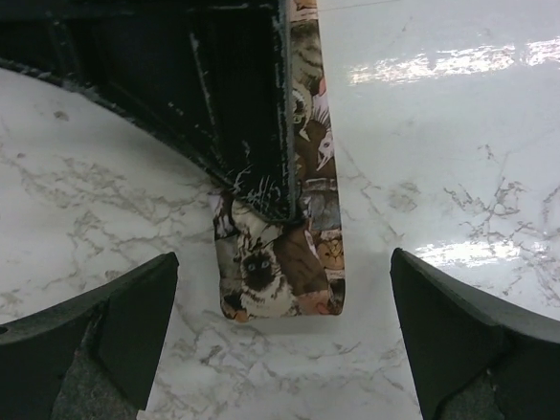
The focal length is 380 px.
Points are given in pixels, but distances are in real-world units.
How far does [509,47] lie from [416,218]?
76 millimetres

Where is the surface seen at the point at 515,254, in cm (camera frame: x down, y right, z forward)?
(1.9, 9.8, 15.3)

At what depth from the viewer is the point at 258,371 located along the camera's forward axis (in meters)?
0.17

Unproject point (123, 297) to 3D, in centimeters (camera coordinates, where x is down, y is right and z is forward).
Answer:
(2.3, -4.2, 10.1)

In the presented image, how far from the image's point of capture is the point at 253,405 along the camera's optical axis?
0.572ft

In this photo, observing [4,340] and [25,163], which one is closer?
[4,340]

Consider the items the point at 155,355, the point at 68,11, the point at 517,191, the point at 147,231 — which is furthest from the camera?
the point at 147,231

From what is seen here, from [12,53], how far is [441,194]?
152mm

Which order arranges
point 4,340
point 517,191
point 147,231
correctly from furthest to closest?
point 147,231
point 517,191
point 4,340

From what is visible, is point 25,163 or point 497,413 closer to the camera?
point 497,413

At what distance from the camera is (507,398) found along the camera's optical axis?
0.229ft

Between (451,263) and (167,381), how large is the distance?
141mm

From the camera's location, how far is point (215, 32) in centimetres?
10.0

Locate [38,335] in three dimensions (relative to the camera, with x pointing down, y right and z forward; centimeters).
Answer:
(2.4, -4.6, 7.2)

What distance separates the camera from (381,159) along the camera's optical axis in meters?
0.15

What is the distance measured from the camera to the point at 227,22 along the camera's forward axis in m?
0.10

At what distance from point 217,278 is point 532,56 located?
0.16m

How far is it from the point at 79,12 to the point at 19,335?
0.07 m

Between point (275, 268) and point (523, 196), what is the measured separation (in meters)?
0.10

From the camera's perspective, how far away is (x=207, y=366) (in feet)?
0.57

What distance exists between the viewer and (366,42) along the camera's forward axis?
15.1 cm

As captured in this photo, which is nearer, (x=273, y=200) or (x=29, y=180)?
(x=273, y=200)

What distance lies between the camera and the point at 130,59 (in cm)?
11.0
